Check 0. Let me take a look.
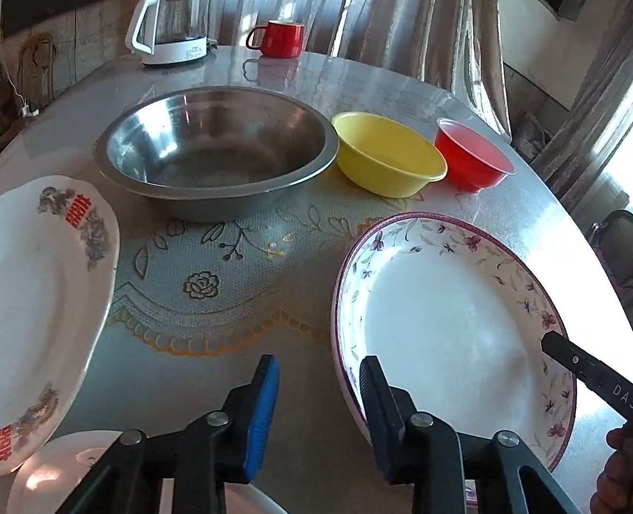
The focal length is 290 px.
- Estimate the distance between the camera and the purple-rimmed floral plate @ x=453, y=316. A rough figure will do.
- 183 mm
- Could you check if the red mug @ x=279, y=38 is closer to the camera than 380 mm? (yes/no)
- no
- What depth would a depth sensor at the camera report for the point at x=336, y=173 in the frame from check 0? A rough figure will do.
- 262 mm
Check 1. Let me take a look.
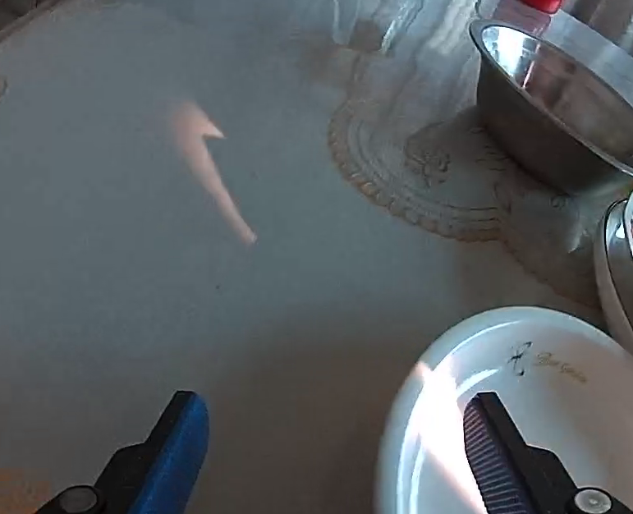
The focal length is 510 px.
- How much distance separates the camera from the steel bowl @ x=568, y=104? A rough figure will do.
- 347 mm
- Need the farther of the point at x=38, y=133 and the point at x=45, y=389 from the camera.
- the point at x=38, y=133
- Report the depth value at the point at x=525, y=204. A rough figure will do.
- 276 mm
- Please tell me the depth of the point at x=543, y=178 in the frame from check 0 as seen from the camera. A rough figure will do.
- 1781 mm
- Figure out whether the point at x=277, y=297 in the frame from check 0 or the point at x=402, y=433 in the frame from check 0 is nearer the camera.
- the point at x=402, y=433 in the frame from check 0
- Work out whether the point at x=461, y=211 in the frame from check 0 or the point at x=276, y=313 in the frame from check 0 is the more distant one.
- the point at x=461, y=211 in the frame from check 0
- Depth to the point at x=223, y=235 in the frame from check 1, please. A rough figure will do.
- 191 mm
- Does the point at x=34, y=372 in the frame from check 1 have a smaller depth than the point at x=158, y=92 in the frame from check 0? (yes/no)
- yes
